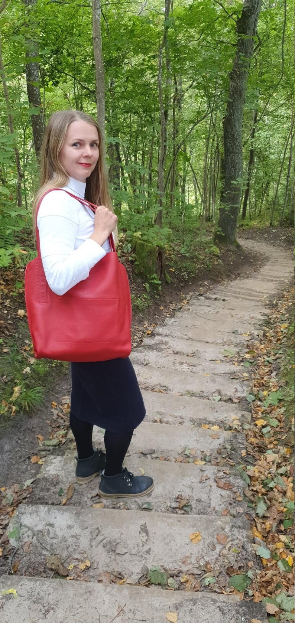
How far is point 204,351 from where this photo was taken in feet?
15.7

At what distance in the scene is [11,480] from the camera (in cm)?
262

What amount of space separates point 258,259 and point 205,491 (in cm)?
1068

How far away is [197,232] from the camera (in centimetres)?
976

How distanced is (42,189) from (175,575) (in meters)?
2.07

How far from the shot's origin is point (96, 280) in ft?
5.57

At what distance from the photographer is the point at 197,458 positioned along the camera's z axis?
2812 millimetres

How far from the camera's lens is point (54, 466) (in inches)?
105

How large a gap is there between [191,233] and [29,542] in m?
8.39

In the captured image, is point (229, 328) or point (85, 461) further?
point (229, 328)

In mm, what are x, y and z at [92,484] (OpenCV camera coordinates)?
(-375, 1184, 2521)

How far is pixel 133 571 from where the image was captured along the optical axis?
193 cm

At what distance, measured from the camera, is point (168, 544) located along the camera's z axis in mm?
2047

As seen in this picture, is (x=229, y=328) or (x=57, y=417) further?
(x=229, y=328)

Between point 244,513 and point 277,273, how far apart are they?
888 centimetres

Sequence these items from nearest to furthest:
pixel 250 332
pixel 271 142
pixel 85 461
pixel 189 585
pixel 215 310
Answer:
pixel 189 585
pixel 85 461
pixel 250 332
pixel 215 310
pixel 271 142

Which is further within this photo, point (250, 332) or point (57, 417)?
point (250, 332)

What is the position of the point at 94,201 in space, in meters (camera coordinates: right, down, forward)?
(-0.30, -0.63, 2.09)

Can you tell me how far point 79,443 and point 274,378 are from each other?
7.81 ft

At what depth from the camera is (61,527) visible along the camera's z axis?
215 cm

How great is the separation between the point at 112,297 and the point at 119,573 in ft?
4.77

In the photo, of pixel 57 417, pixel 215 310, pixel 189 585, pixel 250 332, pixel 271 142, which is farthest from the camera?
pixel 271 142

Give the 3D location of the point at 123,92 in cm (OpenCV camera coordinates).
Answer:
(-50, -454, 762)
